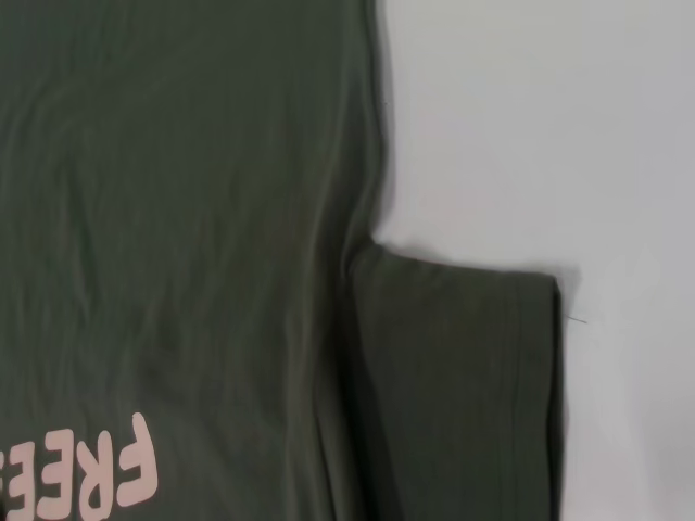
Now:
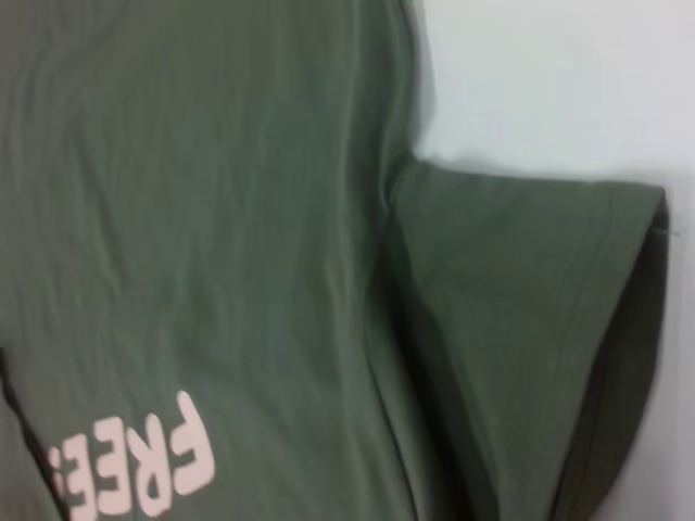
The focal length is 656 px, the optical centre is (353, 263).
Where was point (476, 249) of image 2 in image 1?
[412, 325]
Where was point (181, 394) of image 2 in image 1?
[137, 416]
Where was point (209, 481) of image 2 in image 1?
[150, 496]
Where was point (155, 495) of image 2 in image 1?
[96, 505]
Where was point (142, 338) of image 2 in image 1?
[106, 359]
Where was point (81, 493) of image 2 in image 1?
[22, 497]
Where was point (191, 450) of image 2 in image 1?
[138, 468]
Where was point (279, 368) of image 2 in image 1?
[232, 403]
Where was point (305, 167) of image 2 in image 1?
[280, 233]
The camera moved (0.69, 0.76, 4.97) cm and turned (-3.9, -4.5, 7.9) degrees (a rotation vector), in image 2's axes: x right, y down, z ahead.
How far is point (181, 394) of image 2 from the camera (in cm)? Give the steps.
Match in image 1: (137, 416)
Lens distortion: small
With the camera's turn undone = (137, 416) rotated by (3.9, 4.5, -7.9) degrees = (214, 391)
Shift in x = 214 − 181 = 33 px
Pixels from centre = 214 − 353 = -139 px
Depth = (focal length × move right − pixels from centre × move ahead) ÷ shift = (656 × 0.69 − (-139) × 4.97) ÷ 33 = (452.64 − (-690.83)) ÷ 33 = 1143.47 ÷ 33 = 34.7 cm
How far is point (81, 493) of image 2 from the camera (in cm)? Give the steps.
Match in image 1: (22, 497)
Lens distortion: small
With the camera's turn undone = (22, 497) rotated by (3.9, 4.5, -7.9) degrees = (121, 478)
Shift in x = 121 − 81 = 40 px
Pixels from centre = 121 − 353 = -232 px
Depth = (focal length × move right − pixels from centre × move ahead) ÷ shift = (656 × 0.69 − (-232) × 4.97) ÷ 40 = (452.64 − (-1153.04)) ÷ 40 = 1605.68 ÷ 40 = 40.1 cm
